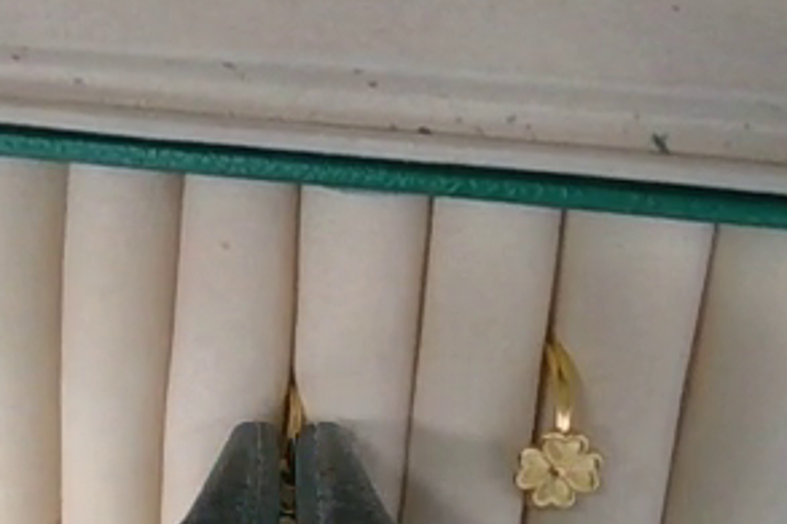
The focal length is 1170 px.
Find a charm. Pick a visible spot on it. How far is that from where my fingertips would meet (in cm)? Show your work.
Where the fingertips would meet: at (288, 447), depth ≈ 15.0 cm
Charm: at (560, 468), depth ≈ 14.1 cm
Ahead = object depth - fingertip depth = 14.1 - 15.0 = -0.9 cm
Right of the fingertips ≈ 3.3 cm
Down from the fingertips ≈ 0.2 cm
Distance = √(ahead² + right² + down²) = √((-0.9)² + 3.3² + 0.2²) = 3.4 cm
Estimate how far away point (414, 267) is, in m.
0.140
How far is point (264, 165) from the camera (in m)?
0.136
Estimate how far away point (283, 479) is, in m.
0.128
